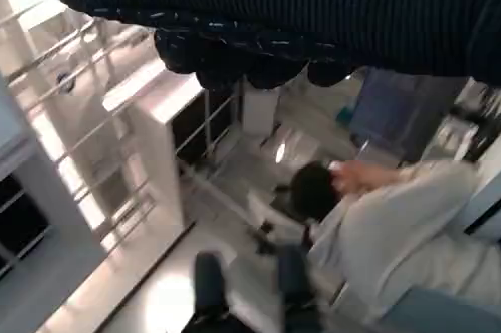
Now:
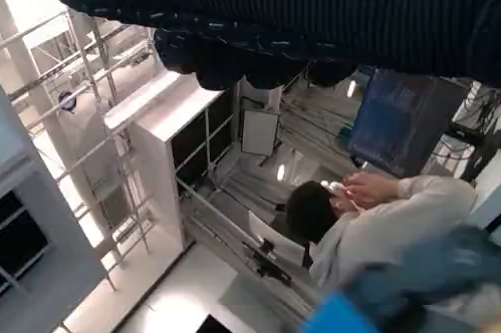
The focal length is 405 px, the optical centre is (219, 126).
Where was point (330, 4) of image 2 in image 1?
on the gripper
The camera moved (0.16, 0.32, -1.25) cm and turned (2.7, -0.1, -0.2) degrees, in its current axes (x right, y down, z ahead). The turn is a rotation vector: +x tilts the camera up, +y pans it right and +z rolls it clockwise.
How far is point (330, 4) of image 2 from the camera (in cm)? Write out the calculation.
Same point in image 1: it moves with the camera, so can't triangulate
Depth by eye ≈ 6.4 cm
